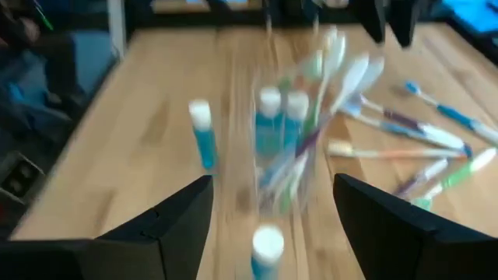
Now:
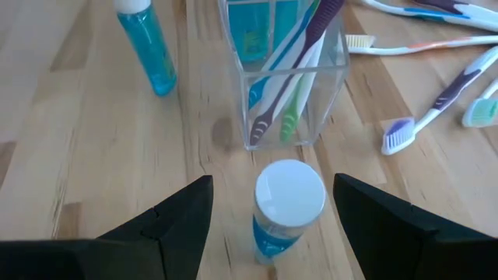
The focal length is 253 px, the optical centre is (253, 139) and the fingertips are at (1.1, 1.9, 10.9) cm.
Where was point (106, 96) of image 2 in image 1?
[172, 164]
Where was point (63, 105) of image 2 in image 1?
[145, 167]
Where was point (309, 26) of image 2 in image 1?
[298, 147]
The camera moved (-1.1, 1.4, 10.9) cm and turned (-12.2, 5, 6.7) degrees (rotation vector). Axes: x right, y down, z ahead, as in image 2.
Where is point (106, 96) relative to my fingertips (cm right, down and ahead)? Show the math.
In image 1: (172, 164)
Lens distortion: small
With the camera's turn undone = (172, 164) rotated by (12.2, -5, -6.7) degrees = (148, 121)
Shift in x = 148 - 106 = 42 px
Pixels from centre = 148 - 253 = -105 px
Depth = (focal length * move right - pixels from centre * move ahead) / shift = (253 * (-1.1) - (-105) * 10.9) / 42 = (-278.3 - (-1144.5)) / 42 = 866.2 / 42 = 20.6 cm
Right of the camera: about -12.2 cm
Down from the camera: about -3.5 cm
Offset = (right, down, depth) - fingertips = (-12.2, -3.5, 20.6) - (1.1, 1.9, 10.9) = (-13.3, -5.4, 9.7) cm
Is that point where the fingertips would close? no
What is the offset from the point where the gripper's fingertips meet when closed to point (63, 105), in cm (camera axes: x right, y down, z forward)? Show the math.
In image 1: (145, 167)
Lens distortion: small
With the camera's turn undone = (145, 167) rotated by (12.2, -5, -6.7) degrees = (120, 127)
Shift in x = 120 - 63 = 57 px
Pixels from centre = 120 - 253 = -133 px
Depth = (focal length * move right - pixels from centre * move ahead) / shift = (253 * (-1.1) - (-133) * 10.9) / 57 = (-278.3 - (-1449.7)) / 57 = 1171.4 / 57 = 20.6 cm
Right of the camera: about -15.8 cm
Down from the camera: about -2.8 cm
Offset = (right, down, depth) - fingertips = (-15.8, -2.8, 20.6) - (1.1, 1.9, 10.9) = (-16.9, -4.7, 9.7) cm
Is that point where the fingertips would close? no
